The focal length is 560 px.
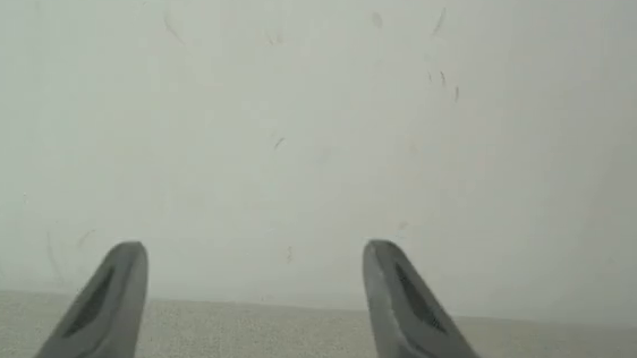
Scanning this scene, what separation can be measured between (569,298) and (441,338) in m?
0.715

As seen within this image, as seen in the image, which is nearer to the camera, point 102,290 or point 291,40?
point 102,290

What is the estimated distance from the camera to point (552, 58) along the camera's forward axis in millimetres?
587

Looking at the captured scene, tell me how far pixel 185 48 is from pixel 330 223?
0.245 meters

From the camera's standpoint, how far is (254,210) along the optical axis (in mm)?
601

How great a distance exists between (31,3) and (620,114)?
2.000ft

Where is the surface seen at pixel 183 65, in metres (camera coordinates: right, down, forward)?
(-0.131, -0.109, 0.528)

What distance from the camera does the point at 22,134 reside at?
52.6 centimetres

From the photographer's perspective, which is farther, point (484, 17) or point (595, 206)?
point (595, 206)

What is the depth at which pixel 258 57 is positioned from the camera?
1.764 ft

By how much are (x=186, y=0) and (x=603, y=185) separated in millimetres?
503

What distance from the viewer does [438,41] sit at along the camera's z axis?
561 millimetres

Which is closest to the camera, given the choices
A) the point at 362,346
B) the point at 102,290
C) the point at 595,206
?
the point at 102,290

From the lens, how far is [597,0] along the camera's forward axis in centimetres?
57.0

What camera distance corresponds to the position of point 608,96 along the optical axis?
0.614 metres

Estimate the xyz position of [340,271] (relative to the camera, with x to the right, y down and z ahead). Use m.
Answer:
(0.023, 0.107, 0.648)

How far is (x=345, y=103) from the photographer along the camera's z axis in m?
0.571

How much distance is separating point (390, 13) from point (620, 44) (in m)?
0.247

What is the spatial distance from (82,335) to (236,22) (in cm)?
47.8

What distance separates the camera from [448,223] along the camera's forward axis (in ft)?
2.131

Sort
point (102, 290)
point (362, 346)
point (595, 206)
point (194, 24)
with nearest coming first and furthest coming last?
point (102, 290) → point (362, 346) → point (194, 24) → point (595, 206)

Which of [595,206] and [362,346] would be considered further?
[595,206]

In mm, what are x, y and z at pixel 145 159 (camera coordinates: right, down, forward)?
(-177, -20, 557)
